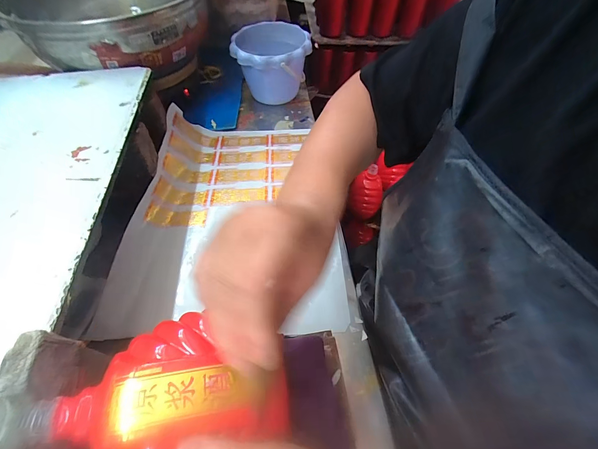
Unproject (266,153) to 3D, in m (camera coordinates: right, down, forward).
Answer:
(-0.061, -0.131, 0.537)

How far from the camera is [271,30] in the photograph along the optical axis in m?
0.593

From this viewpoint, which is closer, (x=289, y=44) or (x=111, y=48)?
(x=111, y=48)

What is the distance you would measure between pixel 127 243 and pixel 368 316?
1.124ft

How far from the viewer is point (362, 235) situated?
95.3cm

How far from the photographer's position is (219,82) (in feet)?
2.229

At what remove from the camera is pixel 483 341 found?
0.190 metres

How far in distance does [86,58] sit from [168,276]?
0.346m

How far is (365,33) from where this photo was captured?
114.7 centimetres

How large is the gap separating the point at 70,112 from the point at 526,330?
1.765ft

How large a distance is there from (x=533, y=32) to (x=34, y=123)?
1.726 feet

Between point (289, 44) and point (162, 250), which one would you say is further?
point (289, 44)

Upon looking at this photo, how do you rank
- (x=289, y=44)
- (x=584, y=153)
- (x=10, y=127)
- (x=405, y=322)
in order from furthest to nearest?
(x=289, y=44), (x=10, y=127), (x=405, y=322), (x=584, y=153)

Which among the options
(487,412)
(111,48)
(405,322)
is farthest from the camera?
(111,48)

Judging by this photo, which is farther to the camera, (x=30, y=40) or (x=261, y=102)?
(x=261, y=102)

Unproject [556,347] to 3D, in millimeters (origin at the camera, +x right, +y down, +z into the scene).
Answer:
(145, 69, 163)

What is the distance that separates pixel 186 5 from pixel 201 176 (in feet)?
0.864

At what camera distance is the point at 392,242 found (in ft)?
0.861

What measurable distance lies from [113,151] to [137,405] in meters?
0.286

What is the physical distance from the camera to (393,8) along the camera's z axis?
106.1 centimetres

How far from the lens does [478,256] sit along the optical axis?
0.197m

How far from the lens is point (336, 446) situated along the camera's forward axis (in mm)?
248

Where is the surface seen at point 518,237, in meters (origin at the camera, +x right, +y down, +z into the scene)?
(0.134, 0.008, 0.177)
